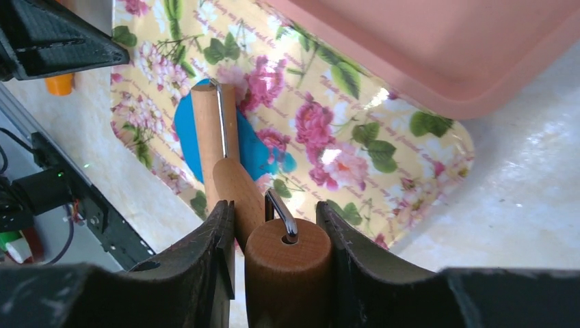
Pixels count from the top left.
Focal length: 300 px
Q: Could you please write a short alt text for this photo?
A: A tan roller with a metal rod presses on a flat blue piece on a floral mat beside a pink tray.
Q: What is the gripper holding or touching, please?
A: A tan roller with a metal rod
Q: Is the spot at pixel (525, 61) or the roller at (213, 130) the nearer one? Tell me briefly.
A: Pretty sure it's the spot at pixel (525, 61).
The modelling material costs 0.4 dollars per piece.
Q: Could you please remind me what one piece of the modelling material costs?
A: It costs 0.4 dollars per piece.
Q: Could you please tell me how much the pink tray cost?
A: I'm sorry, but the photo can't tell me what the pink tray cost.
